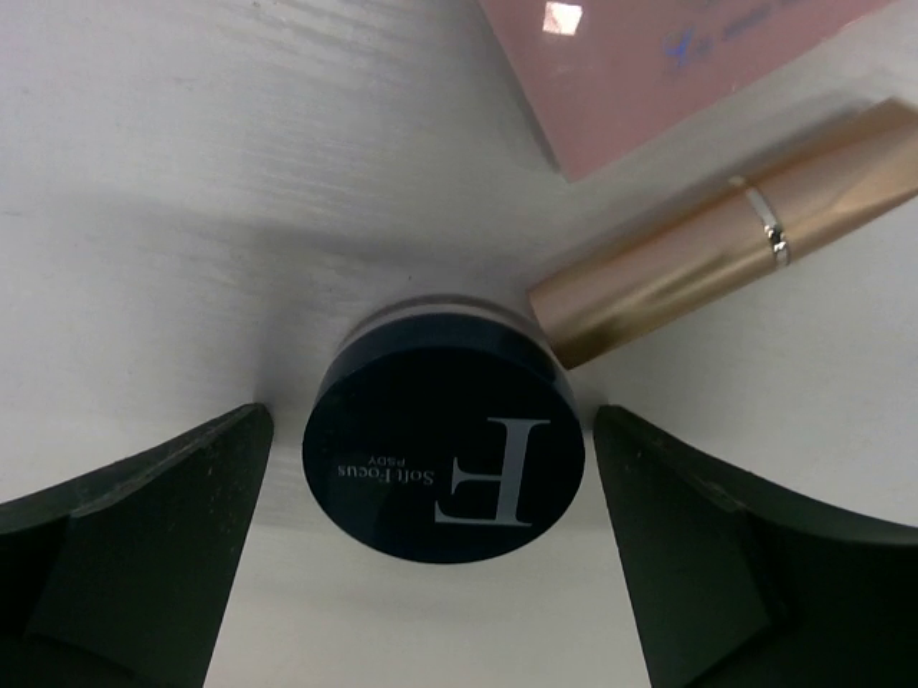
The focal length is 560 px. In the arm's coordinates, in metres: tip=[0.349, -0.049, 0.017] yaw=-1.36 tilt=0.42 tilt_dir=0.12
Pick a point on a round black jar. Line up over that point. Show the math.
Round black jar: pixel (446, 452)
Spot straight below the gripper: (432, 416)
Offset right in the image ≈ 0.004 m
Offset up in the image ≈ 0.007 m (measured in the arm's xy plane; from this camera angle, the point appears below the landing spot)
Image right, in the arm's axes = (cos(yaw), sin(yaw)) = (cos(-1.36), sin(-1.36)) = (0.209, -0.978)
Image up, in the arm's axes = (-sin(yaw), cos(yaw)) = (0.978, 0.209)
Move = offset right × image right + offset up × image up = 0.004 × (0.209, -0.978) + 0.007 × (0.978, 0.209) = (0.008, -0.002) m
Goal = tip + move = (0.349, -0.049) + (0.008, -0.002) = (0.357, -0.051) m
Length of the move = √(0.008² + (-0.002)²) = 0.008 m
Lined up to begin with (within 0.02 m)? 0.008 < 0.02, so yes
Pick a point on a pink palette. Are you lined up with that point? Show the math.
Pink palette: pixel (660, 73)
Spot straight below the gripper: (432, 416)
Offset right in the image ≈ 0.044 m
Offset up in the image ≈ 0.083 m
Image right, in the arm's axes = (cos(yaw), sin(yaw)) = (cos(-1.36), sin(-1.36)) = (0.209, -0.978)
Image up, in the arm's axes = (-sin(yaw), cos(yaw)) = (0.978, 0.209)
Move = offset right × image right + offset up × image up = 0.044 × (0.209, -0.978) + 0.083 × (0.978, 0.209) = (0.090, -0.026) m
Goal = tip + move = (0.349, -0.049) + (0.090, -0.026) = (0.439, -0.075) m
Length of the move = √(0.090² + (-0.026)²) = 0.094 m
Lined up (within 0.02 m)? 0.094 ≥ 0.02, so no
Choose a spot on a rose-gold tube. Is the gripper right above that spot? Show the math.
Rose-gold tube: pixel (717, 251)
Spot straight below the gripper: (432, 416)
Offset right in the image ≈ 0.057 m
Offset up in the image ≈ 0.051 m
Image right, in the arm's axes = (cos(yaw), sin(yaw)) = (cos(-1.36), sin(-1.36)) = (0.209, -0.978)
Image up, in the arm's axes = (-sin(yaw), cos(yaw)) = (0.978, 0.209)
Move = offset right × image right + offset up × image up = 0.057 × (0.209, -0.978) + 0.051 × (0.978, 0.209) = (0.062, -0.045) m
Goal = tip + move = (0.349, -0.049) + (0.062, -0.045) = (0.411, -0.094) m
Length of the move = √(0.062² + (-0.045)²) = 0.077 m
Lined up (within 0.02 m)? 0.077 ≥ 0.02, so no
